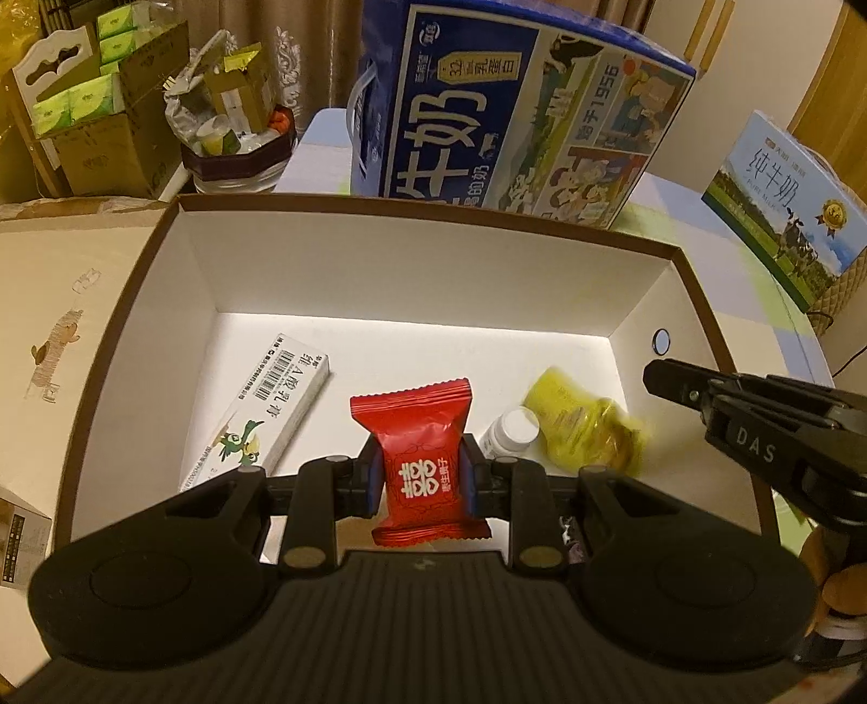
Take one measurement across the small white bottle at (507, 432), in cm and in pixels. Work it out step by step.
Actual span: about 2.6 cm
Opposite edges: (495, 420), (525, 450)
Apparent span = sqrt((525 - 495)^2 + (450 - 420)^2) = 42 px
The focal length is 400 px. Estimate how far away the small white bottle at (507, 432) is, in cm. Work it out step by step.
Distance = focal length * actual span / apparent span = 400 * 2.6 / 42 = 24.8 cm
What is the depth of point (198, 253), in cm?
23.3
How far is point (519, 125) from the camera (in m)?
0.26
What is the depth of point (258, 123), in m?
0.79
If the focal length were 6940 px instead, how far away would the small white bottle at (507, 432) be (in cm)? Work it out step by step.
Distance = focal length * actual span / apparent span = 6940 * 2.6 / 42 = 429.6 cm
